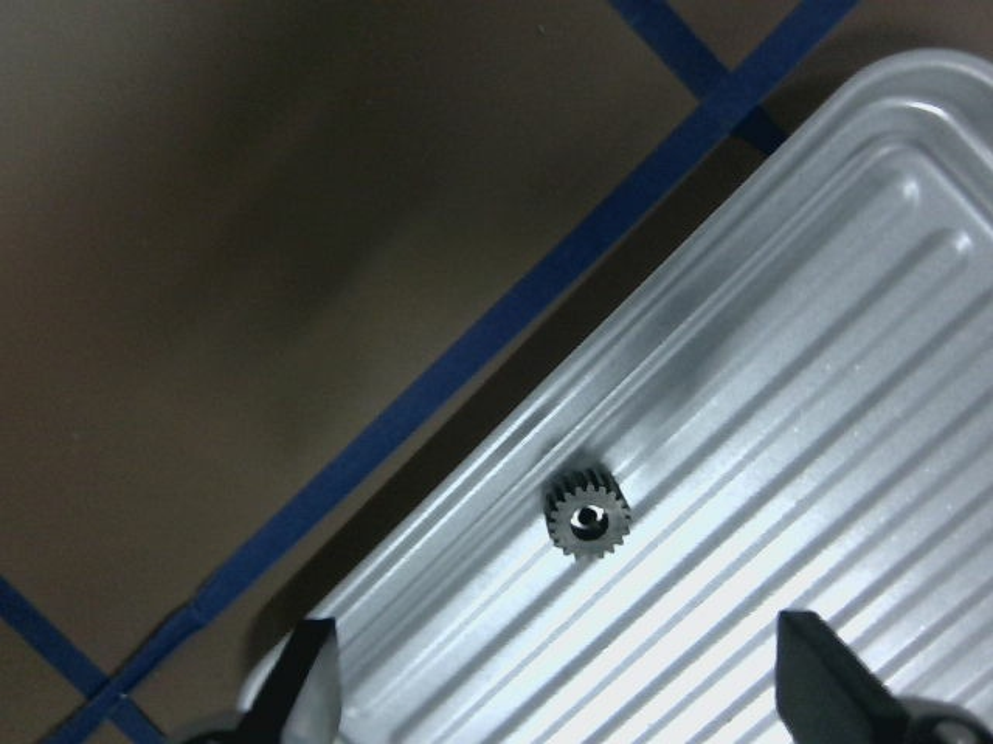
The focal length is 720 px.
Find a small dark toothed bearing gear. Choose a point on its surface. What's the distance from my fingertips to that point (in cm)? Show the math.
Where the fingertips would meet: pixel (552, 631), depth ~ 16.0 cm
Small dark toothed bearing gear: pixel (587, 512), depth ~ 19.1 cm
Forward = object depth - fingertip depth = 19.1 - 16.0 = 3.1 cm
Right of the fingertips ~ 1.1 cm
Down from the fingertips ~ -2.0 cm
Total distance = sqrt(forward**2 + right**2 + down**2) = sqrt(3.1**2 + 1.1**2 + (-2.0)**2) = 3.8 cm
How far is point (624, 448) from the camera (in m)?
0.191
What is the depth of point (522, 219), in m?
0.185
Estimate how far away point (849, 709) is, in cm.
11.4
